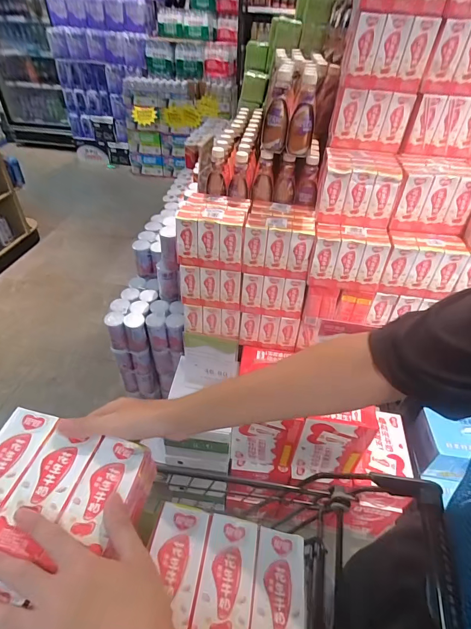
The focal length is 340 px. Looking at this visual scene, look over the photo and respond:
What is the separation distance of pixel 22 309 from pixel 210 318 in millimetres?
1527

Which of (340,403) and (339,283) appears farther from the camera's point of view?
(339,283)

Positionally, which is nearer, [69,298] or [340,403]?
[340,403]

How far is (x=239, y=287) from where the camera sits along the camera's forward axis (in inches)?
37.18

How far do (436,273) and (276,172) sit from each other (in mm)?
465

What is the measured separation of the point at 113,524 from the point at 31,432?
14.8cm

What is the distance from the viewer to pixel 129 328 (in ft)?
3.678

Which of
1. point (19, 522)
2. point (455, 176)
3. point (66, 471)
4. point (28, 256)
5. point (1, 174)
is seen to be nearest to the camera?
point (19, 522)

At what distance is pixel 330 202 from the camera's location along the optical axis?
2.708 feet

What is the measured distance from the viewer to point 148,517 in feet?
1.440

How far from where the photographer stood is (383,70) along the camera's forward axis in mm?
766

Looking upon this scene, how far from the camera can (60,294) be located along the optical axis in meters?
2.109

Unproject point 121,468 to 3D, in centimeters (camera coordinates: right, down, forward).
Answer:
(-12.4, 16.7, 37.4)

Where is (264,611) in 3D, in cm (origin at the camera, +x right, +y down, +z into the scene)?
(2.8, 28.9, 33.7)

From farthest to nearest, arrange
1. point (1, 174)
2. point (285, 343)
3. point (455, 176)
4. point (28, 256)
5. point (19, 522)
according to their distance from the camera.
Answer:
point (28, 256) > point (1, 174) > point (285, 343) > point (455, 176) > point (19, 522)

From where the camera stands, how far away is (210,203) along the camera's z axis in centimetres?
89.9

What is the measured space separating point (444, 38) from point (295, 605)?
1002 mm

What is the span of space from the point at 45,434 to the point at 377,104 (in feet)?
3.063

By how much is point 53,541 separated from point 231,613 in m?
0.179

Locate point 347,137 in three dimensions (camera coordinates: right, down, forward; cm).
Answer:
(28.4, -45.0, 87.6)

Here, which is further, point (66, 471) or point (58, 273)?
point (58, 273)

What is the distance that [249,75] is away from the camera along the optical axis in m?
1.251

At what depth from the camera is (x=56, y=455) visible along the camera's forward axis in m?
0.367
